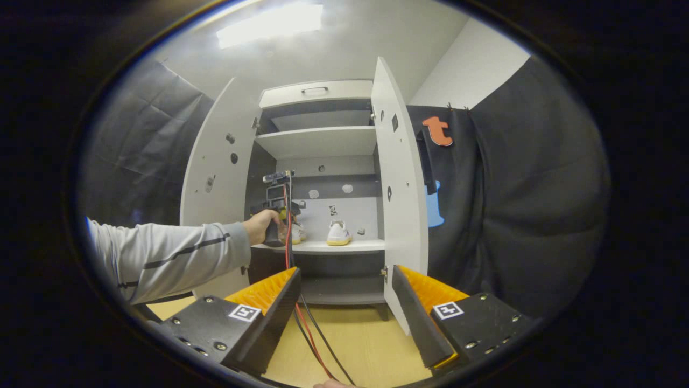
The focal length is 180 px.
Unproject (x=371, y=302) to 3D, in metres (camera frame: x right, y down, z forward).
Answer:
(0.081, 0.371, 0.443)

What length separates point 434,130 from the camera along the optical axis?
1.00 m

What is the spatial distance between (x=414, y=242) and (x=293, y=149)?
0.69m

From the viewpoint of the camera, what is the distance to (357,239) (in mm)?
765

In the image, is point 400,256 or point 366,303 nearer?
point 400,256

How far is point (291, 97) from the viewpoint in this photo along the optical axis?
1.978 ft

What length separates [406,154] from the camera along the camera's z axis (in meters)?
0.29

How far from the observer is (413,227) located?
266mm

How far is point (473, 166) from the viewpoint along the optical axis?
886 mm

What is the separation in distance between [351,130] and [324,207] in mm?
412

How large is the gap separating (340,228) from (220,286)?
16.86 inches

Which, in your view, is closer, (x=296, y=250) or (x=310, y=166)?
(x=296, y=250)

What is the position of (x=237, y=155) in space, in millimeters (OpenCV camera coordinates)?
(-354, -158, 466)

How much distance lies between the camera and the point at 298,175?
2.743 ft

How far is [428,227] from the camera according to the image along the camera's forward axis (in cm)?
93.6

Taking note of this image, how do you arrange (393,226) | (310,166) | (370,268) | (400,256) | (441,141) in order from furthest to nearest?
(441,141)
(310,166)
(370,268)
(393,226)
(400,256)

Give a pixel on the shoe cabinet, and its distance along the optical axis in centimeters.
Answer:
(317, 143), 69.6 centimeters

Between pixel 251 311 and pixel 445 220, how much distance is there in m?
1.08

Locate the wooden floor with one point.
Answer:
(355,339)
